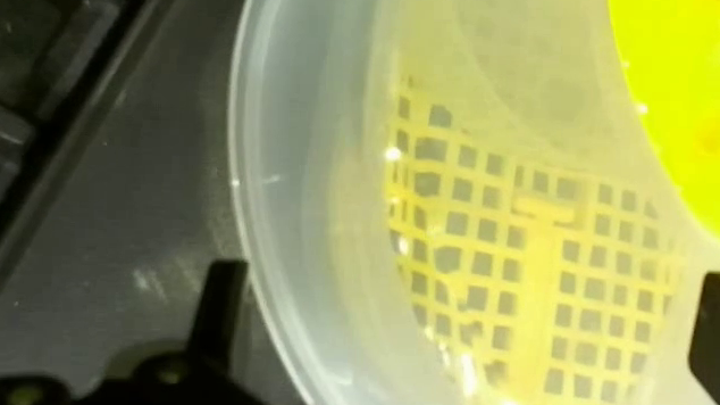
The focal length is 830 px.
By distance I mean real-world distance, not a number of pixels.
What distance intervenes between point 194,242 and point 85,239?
0.106 ft

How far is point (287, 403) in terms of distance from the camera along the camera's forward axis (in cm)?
25.9

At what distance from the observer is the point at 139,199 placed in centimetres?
24.7

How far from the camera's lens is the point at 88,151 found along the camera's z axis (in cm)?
24.2

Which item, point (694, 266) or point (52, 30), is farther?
point (52, 30)

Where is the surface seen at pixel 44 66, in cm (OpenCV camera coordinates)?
(-9.9, -4.3, 25.9)

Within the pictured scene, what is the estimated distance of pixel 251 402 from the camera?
0.107 metres

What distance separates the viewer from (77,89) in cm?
24.8

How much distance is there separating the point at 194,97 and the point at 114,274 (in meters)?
0.060

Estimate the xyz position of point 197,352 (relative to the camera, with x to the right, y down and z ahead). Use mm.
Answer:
(-24, 22, 123)

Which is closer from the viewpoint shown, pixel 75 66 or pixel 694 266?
pixel 694 266

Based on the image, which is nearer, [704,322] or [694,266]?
[704,322]

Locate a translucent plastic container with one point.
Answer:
(261, 85)

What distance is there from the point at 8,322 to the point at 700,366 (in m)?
0.177

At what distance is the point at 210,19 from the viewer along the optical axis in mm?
262

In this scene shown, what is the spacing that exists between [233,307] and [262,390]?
0.129 metres

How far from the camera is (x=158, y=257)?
0.248m

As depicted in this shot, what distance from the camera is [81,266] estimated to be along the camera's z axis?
23.9 cm

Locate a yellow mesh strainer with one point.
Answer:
(535, 300)
